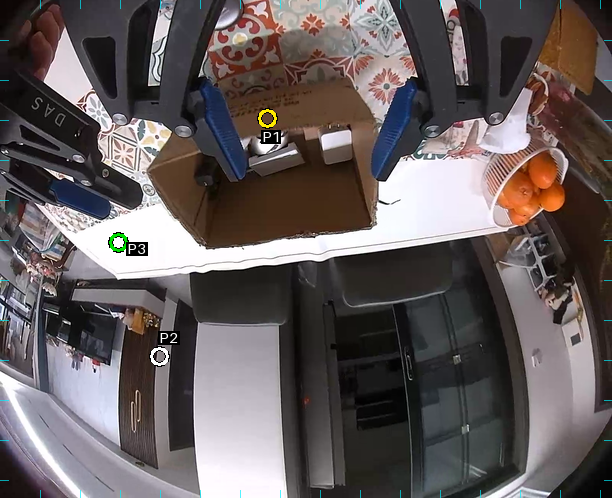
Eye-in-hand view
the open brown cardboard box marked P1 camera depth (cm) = 20
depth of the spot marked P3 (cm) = 52
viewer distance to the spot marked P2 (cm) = 206
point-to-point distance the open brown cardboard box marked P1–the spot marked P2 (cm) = 292
